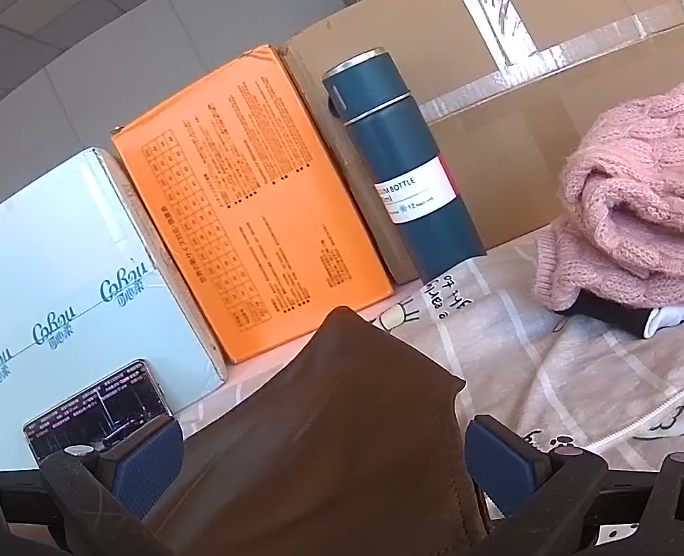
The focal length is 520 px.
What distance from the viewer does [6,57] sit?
9.651 ft

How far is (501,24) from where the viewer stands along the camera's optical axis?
0.44 meters

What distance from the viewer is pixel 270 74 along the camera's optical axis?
0.47 m

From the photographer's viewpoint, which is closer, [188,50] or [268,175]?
[268,175]

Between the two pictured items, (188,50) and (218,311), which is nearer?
(218,311)

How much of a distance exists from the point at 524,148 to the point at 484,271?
14.4cm

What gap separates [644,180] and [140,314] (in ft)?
1.40

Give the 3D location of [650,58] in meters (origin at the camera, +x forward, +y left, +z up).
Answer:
(0.421, -0.302, 0.214)

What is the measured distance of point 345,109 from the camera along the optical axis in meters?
0.41

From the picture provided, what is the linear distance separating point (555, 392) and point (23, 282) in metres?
0.46

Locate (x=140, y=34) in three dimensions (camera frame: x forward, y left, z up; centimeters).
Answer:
(355.3, 152.1, 187.8)

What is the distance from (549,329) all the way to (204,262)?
13.77 inches

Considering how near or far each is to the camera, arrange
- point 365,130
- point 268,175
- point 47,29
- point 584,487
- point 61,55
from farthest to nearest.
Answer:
point 61,55 → point 47,29 → point 268,175 → point 365,130 → point 584,487

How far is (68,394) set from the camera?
464 mm

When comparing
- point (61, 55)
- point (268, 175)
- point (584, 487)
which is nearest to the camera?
point (584, 487)

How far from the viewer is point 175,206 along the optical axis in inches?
20.12

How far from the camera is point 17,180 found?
11.941 ft

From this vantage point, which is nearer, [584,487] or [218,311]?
[584,487]

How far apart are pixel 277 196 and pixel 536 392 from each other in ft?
1.07

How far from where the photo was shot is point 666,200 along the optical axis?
0.705ft

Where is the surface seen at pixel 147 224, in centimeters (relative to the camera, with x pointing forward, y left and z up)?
(50.0, 19.2, 5.4)

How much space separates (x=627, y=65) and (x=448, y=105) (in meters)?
0.19

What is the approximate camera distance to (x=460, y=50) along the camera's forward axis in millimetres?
451
